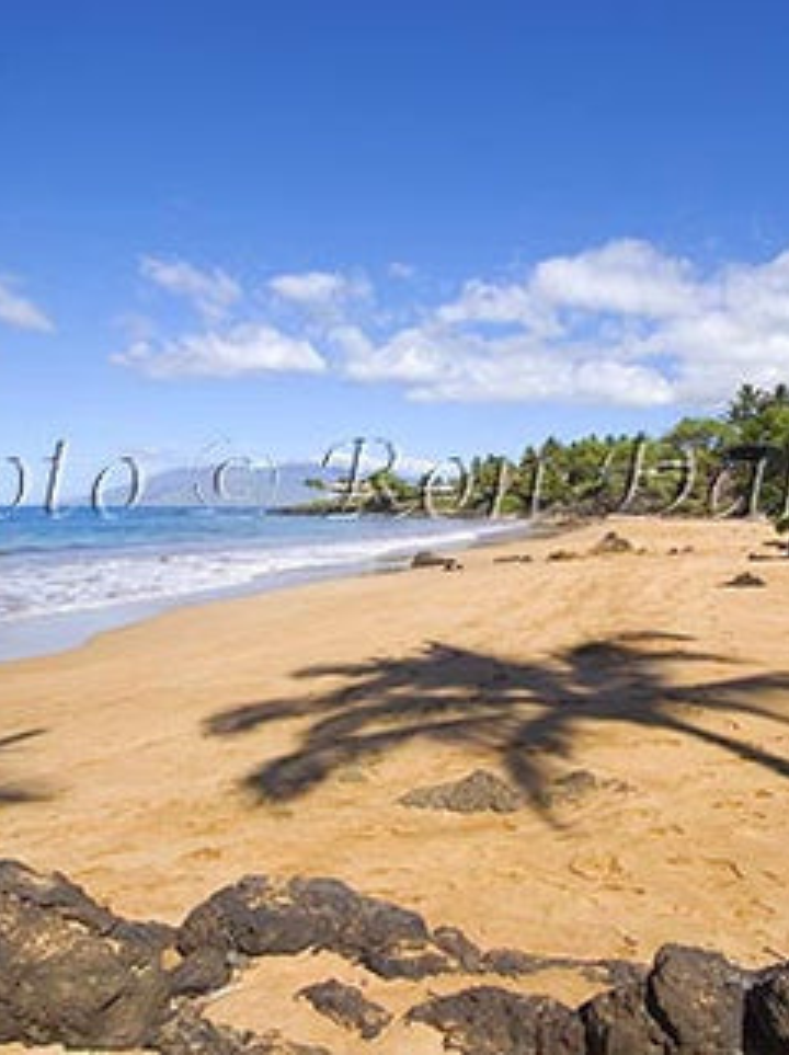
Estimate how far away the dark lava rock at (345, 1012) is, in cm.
306.8
